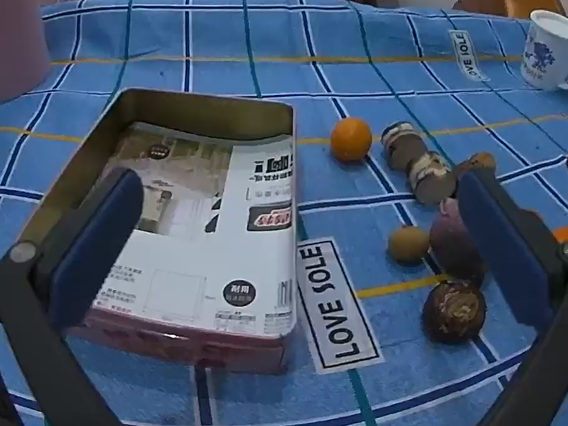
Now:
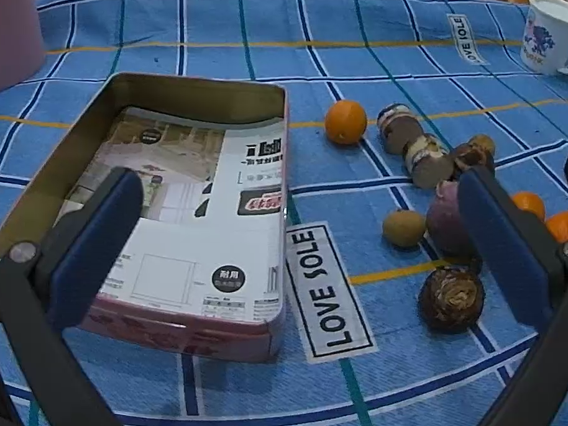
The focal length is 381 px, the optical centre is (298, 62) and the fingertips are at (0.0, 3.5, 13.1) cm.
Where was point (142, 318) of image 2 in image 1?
[154, 332]
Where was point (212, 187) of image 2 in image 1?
[221, 203]
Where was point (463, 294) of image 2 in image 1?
[466, 308]
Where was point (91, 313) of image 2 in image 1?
[103, 326]
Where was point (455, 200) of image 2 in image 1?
[458, 216]
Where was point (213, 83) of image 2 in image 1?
[220, 99]
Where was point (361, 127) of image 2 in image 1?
[366, 144]
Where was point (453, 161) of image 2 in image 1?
[455, 178]
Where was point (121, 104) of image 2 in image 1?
[129, 119]
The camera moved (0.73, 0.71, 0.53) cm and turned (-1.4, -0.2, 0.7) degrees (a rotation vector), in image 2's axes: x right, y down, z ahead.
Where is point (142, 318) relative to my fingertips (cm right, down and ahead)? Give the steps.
Same point in image 1: (154, 332)
Lens distortion: too large to triangulate
Estimated depth ≈ 12.3 cm
Right of the camera ≈ -6.6 cm
Down from the camera ≈ 10.8 cm
From the fingertips = (right, down, depth) - fingertips = (-6.6, 10.8, 12.3) - (0.0, 3.5, 13.1) = (-6.6, 7.3, -0.8) cm
Is that point where the fingertips would close? no
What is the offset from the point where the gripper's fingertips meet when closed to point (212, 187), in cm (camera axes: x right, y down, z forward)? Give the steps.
Same point in image 1: (221, 203)
Lens distortion: small
Without the rotation = (221, 203) rotated by (1.4, 0.2, -0.7) degrees = (225, 193)
Disparity in x = 225 - 212 = 13 px
Pixels from centre = 225 - 298 = -73 px
Depth = (focal length * move right - pixels from centre * move ahead) / disparity = (381 * 0.73 - (-73) * 0.53) / 13 = (278.13 - (-38.69)) / 13 = 316.82 / 13 = 24.4 cm
Right of the camera ≈ -5.8 cm
Down from the camera ≈ 8.5 cm
From the fingertips = (right, down, depth) - fingertips = (-5.8, 8.5, 24.4) - (0.0, 3.5, 13.1) = (-5.8, 5.0, 11.3) cm
Is that point where the fingertips would close? no
